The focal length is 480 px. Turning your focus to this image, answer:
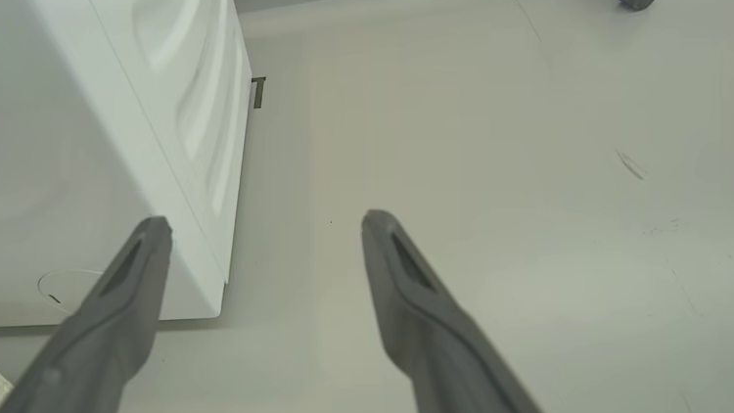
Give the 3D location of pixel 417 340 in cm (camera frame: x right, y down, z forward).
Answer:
(0.8, 2.2, 8.6)

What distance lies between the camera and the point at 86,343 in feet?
0.22

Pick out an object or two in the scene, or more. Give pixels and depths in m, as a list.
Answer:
- washing machine (64, 59): 0.225 m

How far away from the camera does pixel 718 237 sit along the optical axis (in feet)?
1.79

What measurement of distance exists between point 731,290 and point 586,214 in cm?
13.5

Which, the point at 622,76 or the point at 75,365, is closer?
the point at 75,365

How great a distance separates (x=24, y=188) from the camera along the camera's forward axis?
0.977 feet

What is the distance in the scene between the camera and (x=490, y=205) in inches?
22.68

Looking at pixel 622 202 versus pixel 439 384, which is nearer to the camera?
pixel 439 384

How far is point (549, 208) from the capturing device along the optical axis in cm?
57.4

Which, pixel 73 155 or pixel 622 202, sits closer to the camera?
pixel 73 155

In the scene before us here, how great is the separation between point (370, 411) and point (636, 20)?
68.6 centimetres

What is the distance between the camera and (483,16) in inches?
31.17

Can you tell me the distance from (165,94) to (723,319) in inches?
20.59

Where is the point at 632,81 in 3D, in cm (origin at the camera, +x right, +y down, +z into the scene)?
(34.3, -16.5, 68.7)

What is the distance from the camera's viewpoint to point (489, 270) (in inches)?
20.61

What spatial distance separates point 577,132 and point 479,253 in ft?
0.74

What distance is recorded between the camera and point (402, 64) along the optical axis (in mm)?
735
